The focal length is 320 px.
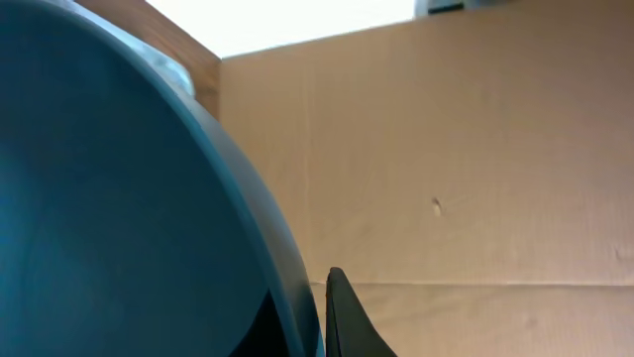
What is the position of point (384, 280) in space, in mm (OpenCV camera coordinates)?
(106, 155, 484)

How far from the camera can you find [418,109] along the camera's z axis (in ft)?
1.618

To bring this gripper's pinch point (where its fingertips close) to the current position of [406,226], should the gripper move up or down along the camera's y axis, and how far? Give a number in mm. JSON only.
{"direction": "down", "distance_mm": 39}

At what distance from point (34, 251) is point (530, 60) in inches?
22.54

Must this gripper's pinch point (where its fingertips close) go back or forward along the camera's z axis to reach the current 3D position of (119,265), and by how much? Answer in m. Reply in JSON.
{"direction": "forward", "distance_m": 0.039}

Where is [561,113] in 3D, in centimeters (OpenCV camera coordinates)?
(34.1, -8.7, 43.9)

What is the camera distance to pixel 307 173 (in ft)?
1.750

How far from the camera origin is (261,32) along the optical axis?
0.527 metres

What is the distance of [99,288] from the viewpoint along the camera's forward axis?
0.139 metres

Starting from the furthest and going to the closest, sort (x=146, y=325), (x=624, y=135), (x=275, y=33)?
(x=275, y=33)
(x=624, y=135)
(x=146, y=325)

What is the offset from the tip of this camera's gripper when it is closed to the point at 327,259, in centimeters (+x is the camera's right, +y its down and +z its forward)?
(2.1, 9.6, 41.6)

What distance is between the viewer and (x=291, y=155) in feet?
1.786

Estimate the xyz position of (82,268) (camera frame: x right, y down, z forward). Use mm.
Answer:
(-102, 40, 140)

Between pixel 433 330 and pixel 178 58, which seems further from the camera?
pixel 178 58

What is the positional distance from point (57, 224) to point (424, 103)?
1.540 feet

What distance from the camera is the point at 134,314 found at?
0.443 feet

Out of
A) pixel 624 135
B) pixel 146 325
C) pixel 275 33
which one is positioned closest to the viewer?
pixel 146 325

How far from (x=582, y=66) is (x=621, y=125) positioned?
92 mm

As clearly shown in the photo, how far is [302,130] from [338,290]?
1.568 ft

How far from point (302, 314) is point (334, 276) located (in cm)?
1.6

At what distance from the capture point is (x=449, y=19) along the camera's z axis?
49.4 cm

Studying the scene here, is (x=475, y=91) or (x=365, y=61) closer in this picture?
(x=475, y=91)

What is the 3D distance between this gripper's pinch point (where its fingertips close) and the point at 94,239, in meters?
0.102

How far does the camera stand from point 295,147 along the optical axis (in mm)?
544

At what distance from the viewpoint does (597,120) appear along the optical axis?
0.427 m

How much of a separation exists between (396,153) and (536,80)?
0.712 feet

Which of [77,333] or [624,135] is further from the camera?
[624,135]
